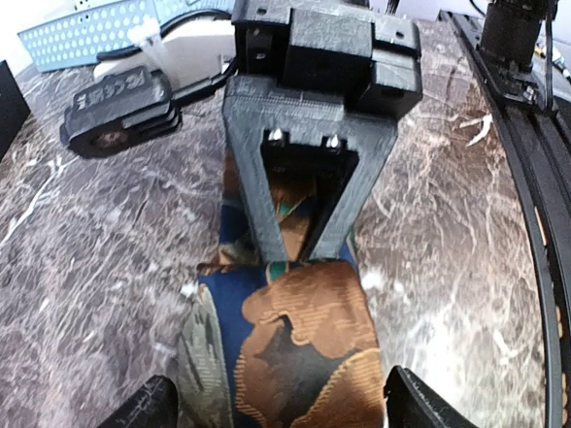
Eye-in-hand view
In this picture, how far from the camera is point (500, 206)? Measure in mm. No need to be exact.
172
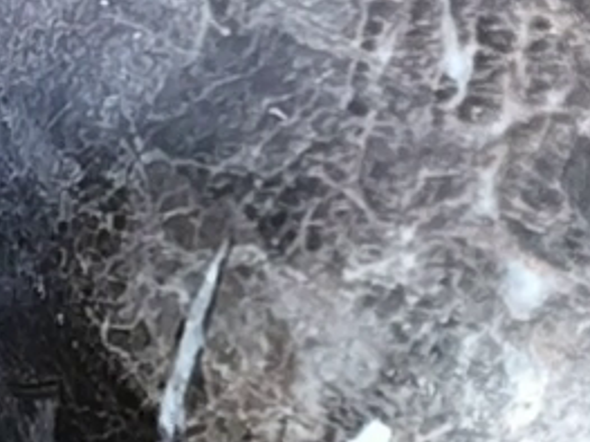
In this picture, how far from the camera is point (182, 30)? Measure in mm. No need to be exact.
99
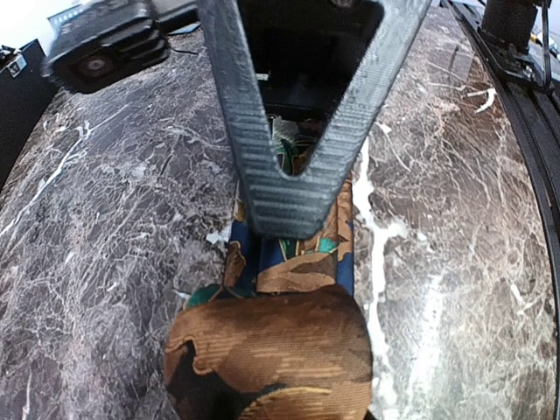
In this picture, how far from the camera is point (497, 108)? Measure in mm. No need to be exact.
182
